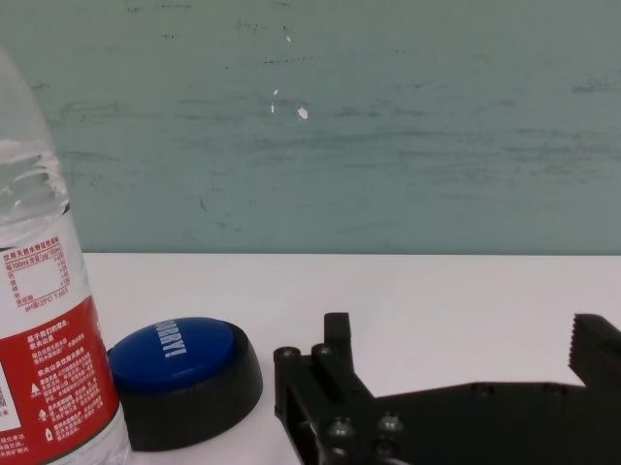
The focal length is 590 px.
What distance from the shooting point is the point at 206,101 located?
0.502 m

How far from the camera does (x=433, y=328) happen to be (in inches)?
14.71

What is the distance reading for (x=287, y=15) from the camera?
45.9 centimetres

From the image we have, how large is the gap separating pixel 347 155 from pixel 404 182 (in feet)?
0.169

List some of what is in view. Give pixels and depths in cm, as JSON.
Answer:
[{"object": "button", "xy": [180, 374], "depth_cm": 28.1}]

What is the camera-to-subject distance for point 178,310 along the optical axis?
435 millimetres

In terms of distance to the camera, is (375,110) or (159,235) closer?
(375,110)

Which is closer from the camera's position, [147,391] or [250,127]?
[147,391]

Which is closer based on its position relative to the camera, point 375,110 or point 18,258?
point 18,258

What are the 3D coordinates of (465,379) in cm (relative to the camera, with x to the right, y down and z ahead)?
(7.9, 7.5, 31.9)

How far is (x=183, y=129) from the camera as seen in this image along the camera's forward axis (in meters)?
0.516

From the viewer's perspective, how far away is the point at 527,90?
17.06 inches

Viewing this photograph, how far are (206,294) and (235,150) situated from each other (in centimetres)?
13.3

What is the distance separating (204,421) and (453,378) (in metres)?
0.134

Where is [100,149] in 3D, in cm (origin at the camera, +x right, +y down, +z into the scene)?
(-20.2, -8.4, 54.6)

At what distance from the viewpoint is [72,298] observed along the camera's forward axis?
0.733 feet

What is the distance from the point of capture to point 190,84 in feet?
1.642
